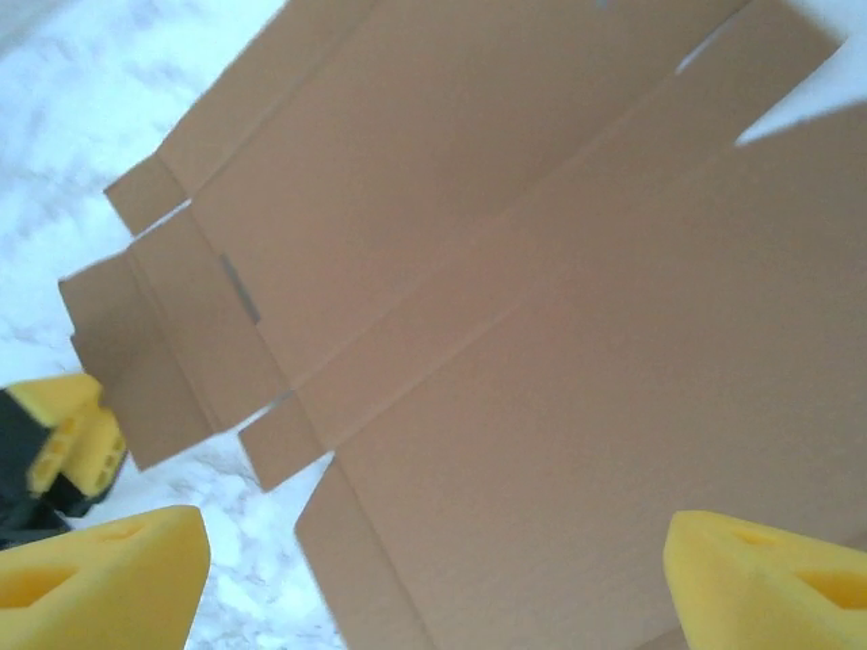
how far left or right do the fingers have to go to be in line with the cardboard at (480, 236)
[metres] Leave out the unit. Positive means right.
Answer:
0.024
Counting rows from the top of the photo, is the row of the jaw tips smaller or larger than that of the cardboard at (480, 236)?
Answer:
larger
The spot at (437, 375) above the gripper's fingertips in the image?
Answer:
yes
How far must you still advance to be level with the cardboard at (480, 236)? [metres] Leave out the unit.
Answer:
0.229
